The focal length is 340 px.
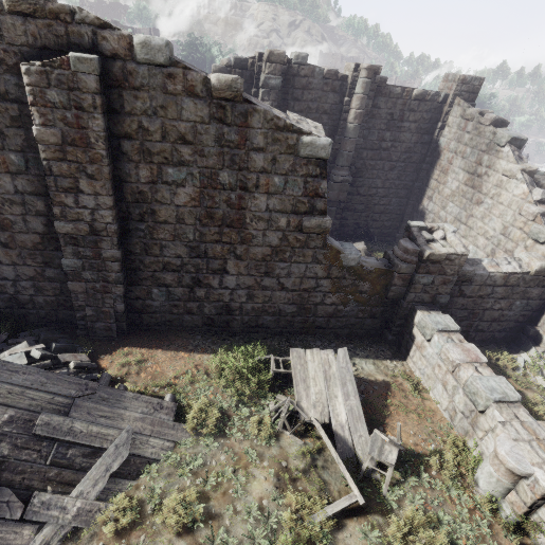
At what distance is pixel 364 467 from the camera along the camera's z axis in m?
6.83

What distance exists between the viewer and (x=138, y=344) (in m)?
9.37

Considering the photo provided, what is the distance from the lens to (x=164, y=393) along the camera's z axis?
7.99 m

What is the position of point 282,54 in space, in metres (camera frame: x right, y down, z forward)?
(0.36, -8.80, 13.93)

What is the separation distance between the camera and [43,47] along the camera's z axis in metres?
6.24

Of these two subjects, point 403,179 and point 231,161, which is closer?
point 231,161

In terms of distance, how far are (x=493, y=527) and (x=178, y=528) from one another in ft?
19.1

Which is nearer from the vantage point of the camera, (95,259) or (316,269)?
(95,259)

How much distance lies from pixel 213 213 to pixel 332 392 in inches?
205

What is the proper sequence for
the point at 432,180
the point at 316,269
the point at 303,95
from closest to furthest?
the point at 316,269
the point at 303,95
the point at 432,180

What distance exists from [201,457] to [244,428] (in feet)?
3.78

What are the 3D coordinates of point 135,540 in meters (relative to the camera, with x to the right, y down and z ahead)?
(-2.22, 4.34, 5.31)

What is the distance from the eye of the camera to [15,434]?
18.6ft

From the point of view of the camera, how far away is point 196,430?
7.24 metres

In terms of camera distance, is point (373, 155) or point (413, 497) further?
point (373, 155)

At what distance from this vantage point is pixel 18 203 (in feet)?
25.0

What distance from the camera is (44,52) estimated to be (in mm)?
6282

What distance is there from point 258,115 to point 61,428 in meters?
7.26

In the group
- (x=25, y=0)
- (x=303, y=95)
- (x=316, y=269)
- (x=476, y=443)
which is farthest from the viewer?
(x=303, y=95)

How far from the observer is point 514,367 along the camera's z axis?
35.7 feet

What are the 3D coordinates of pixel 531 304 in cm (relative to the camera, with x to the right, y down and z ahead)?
(851, 106, 1139)

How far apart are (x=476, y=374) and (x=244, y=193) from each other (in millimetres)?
6947

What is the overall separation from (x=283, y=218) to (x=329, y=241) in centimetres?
176
